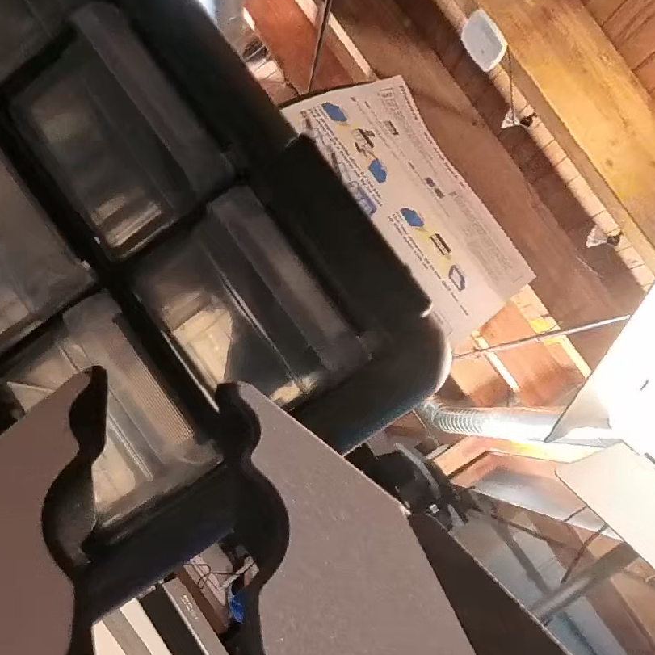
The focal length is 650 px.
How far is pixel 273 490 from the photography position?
0.098 meters

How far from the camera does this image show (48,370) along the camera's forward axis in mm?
165

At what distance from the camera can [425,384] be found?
16.5cm

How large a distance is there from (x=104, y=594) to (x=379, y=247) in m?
0.107

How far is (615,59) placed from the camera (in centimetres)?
374.4

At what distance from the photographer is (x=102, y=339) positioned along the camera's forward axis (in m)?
0.166

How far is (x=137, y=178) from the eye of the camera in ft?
0.569

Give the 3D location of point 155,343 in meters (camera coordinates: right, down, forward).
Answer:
(-0.047, 0.005, 0.168)

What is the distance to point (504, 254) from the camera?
0.823 metres

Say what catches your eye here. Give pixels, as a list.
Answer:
- clear drawer [146, 448]

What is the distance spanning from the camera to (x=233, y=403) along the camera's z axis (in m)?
0.125

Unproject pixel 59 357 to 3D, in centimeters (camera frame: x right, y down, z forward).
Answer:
(-7.3, 0.8, 16.6)

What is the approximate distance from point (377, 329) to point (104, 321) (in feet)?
0.228
